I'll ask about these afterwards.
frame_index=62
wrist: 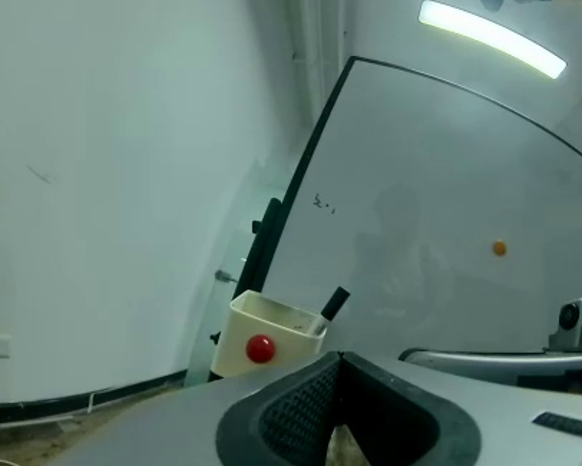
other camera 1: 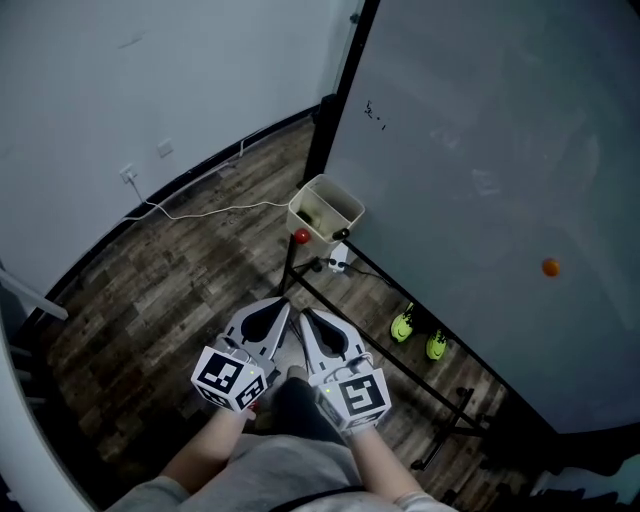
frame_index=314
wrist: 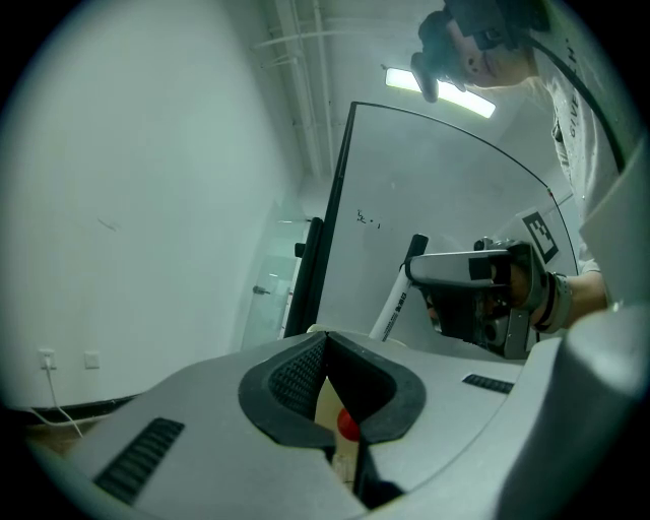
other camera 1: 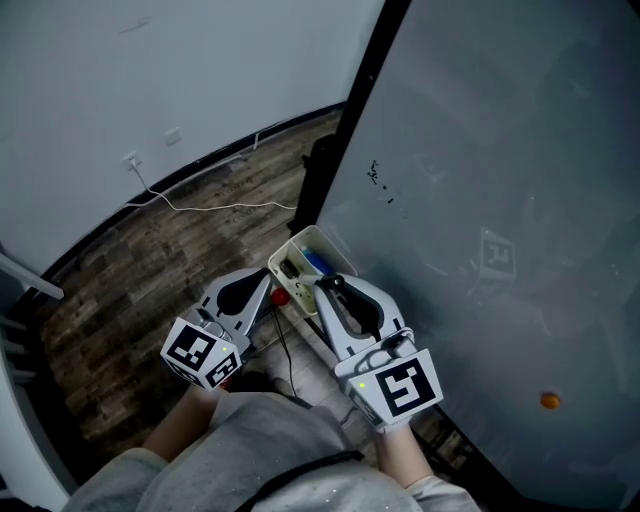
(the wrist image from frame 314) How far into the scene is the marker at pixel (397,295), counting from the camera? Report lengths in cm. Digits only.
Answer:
13.9
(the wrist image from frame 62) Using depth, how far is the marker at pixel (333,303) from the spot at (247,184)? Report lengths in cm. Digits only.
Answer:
214.6
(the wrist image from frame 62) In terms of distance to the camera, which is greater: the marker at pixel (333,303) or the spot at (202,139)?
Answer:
spot at (202,139)
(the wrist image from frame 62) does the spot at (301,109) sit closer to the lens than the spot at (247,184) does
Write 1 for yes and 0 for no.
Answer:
0
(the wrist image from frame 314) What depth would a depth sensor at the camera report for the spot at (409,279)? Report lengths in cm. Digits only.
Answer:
14.0
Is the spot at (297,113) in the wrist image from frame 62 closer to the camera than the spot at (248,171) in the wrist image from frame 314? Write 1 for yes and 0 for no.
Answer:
0
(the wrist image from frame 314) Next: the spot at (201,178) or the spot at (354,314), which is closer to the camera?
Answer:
spot at (354,314)
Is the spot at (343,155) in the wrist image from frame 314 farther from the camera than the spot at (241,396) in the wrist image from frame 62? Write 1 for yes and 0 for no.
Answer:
1
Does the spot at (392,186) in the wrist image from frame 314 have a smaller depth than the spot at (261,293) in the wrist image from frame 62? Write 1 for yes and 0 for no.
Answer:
1
